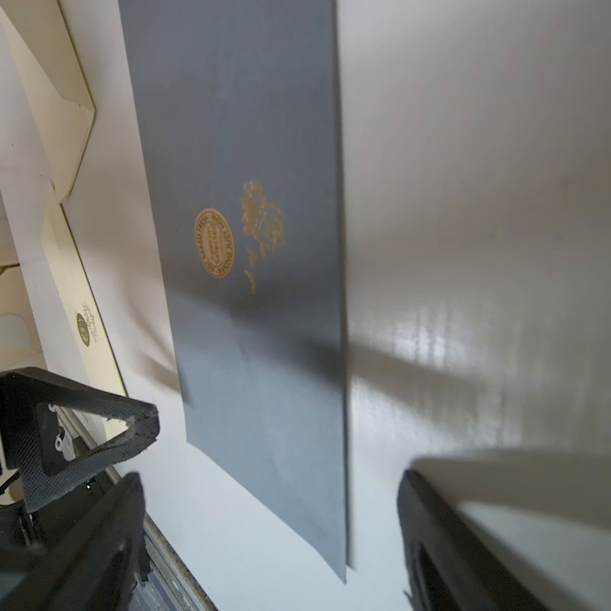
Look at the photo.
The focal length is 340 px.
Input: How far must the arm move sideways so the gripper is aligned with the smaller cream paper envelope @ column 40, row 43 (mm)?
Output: Left by 119 mm
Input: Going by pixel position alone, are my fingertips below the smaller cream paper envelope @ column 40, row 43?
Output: Yes
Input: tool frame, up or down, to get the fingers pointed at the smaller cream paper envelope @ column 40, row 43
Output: Up
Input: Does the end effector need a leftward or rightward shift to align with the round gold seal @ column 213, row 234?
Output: Left
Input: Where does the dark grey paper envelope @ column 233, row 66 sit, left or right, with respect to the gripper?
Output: Left
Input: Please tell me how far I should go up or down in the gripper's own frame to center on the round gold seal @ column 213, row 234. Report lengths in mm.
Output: Up by 48 mm
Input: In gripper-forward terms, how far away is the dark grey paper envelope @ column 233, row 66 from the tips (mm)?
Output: 64 mm
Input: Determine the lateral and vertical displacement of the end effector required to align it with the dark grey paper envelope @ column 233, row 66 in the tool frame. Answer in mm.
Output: Left by 12 mm / up by 101 mm
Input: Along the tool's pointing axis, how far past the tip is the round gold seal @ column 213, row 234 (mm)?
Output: 71 mm
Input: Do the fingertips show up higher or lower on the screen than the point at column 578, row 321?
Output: Lower
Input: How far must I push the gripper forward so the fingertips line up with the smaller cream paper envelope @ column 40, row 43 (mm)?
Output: 150 mm
